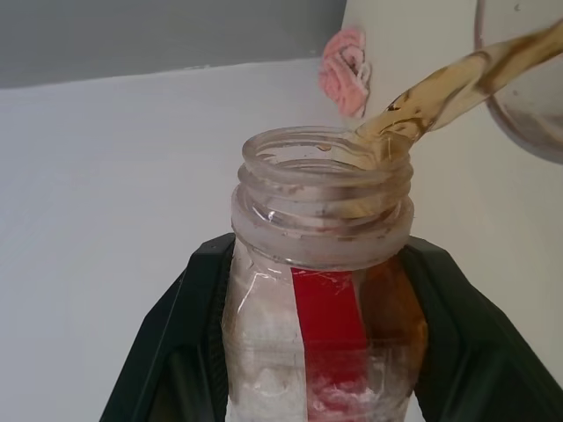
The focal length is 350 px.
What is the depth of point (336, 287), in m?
0.07
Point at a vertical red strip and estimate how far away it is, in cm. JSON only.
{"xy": [335, 342], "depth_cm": 6.1}
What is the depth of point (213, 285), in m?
0.07
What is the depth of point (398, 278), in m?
0.07
